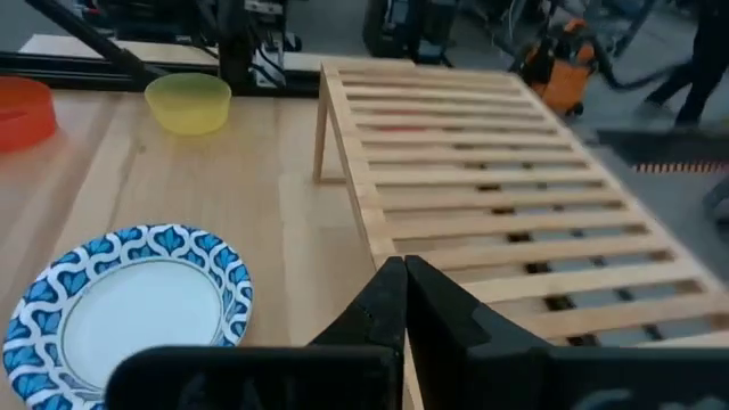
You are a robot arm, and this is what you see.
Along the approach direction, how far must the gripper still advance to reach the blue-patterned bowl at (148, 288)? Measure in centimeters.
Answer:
20.6 centimeters
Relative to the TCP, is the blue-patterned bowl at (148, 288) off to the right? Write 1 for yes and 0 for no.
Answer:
0
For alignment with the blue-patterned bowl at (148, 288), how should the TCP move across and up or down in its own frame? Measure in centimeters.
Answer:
left 22.0 centimeters; down 14.1 centimeters
